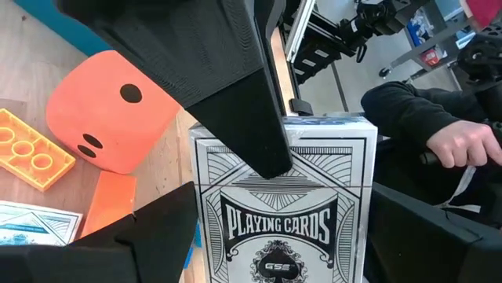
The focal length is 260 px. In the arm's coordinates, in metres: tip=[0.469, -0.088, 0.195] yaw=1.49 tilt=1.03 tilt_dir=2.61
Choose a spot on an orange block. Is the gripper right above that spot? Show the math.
Orange block: pixel (34, 158)
Spot straight below the gripper: (276, 188)
Gap right in the image ~ -0.107 m
Gap up in the image ~ 0.053 m
Image right, in the arm's axes = (cos(yaw), sin(yaw)) = (cos(1.49), sin(1.49)) = (0.081, 0.997)
Image up, in the arm's axes = (-sin(yaw), cos(yaw)) = (-0.997, 0.081)
Move = gap right * image right + gap up * image up = -0.107 * (0.081, 0.997) + 0.053 * (-0.997, 0.081) = (-0.062, -0.102) m
Target = tip + move = (0.469, -0.088) + (-0.062, -0.102) = (0.407, -0.190) m
Distance to move = sqrt((-0.062)**2 + (-0.102)**2) = 0.119 m
Lined up (within 0.02 m)? 0.119 >= 0.02, so no
